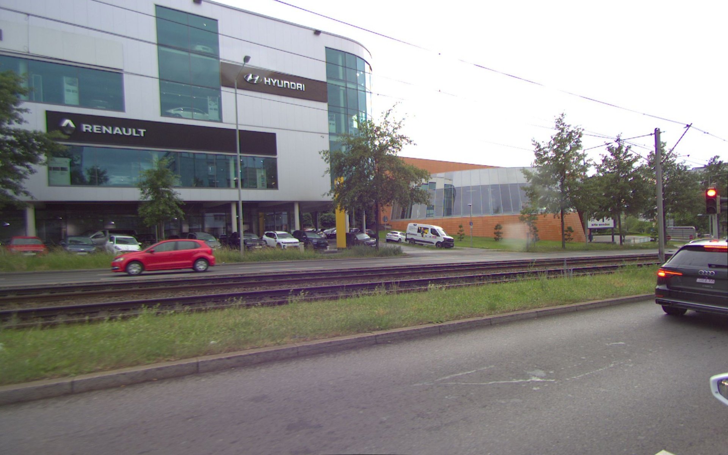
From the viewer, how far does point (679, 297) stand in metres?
6.23

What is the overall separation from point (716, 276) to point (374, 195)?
21.9 meters

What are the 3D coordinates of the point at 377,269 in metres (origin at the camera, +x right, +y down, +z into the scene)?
(0.44, 1.53, 14.96)

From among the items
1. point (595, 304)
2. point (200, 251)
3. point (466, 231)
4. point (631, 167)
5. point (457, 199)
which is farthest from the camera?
point (457, 199)

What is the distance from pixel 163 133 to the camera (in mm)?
30326

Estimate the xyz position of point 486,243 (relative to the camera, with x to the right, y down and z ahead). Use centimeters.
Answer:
(1420, 154, 4421)

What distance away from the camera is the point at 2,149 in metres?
18.7

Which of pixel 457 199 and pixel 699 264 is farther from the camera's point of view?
pixel 457 199

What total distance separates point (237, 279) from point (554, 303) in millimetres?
8199

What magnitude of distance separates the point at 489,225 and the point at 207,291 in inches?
2099

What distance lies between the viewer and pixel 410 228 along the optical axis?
43.1 m

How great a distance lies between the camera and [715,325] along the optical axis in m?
5.91

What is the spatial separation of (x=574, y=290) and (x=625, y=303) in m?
0.98

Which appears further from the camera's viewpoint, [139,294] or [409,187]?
[409,187]

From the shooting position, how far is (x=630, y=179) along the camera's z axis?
45.2 meters

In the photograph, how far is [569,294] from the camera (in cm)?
773

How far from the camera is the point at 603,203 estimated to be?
156ft

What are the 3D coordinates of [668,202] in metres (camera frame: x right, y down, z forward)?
(40.18, -3.53, 49.77)

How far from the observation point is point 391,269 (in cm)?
1523

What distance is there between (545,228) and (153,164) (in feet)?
175

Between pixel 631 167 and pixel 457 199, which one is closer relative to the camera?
pixel 631 167

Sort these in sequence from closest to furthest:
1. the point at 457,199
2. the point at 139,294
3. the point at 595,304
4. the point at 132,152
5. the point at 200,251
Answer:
the point at 595,304, the point at 139,294, the point at 200,251, the point at 132,152, the point at 457,199

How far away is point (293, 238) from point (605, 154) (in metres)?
41.7
